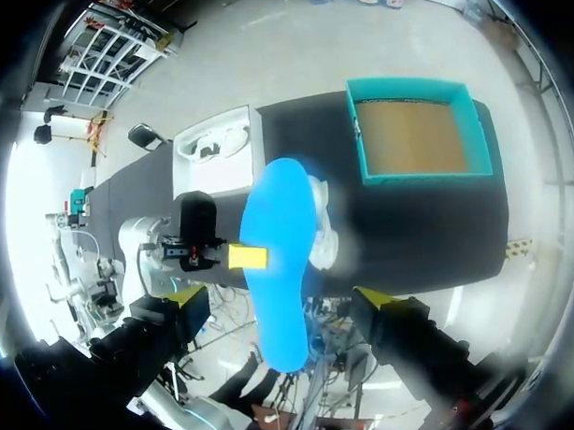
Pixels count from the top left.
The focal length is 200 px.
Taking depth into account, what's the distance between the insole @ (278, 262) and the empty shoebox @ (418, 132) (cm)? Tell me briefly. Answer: The distance of the insole @ (278, 262) from the empty shoebox @ (418, 132) is about 61.5cm.
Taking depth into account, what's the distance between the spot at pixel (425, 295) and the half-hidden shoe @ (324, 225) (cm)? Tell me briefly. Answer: The distance of the spot at pixel (425, 295) from the half-hidden shoe @ (324, 225) is about 130.7cm.
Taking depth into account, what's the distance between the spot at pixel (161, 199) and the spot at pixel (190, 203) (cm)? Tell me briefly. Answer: The distance of the spot at pixel (161, 199) from the spot at pixel (190, 203) is about 81.6cm.
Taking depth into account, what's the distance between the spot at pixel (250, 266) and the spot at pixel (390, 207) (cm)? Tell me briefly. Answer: The distance of the spot at pixel (250, 266) from the spot at pixel (390, 207) is about 50.9cm.
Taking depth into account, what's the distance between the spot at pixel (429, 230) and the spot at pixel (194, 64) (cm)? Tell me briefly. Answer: The distance of the spot at pixel (429, 230) from the spot at pixel (194, 64) is about 291.2cm.
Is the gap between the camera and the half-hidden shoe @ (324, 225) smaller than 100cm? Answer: yes
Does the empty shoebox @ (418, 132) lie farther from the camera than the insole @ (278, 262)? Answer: yes
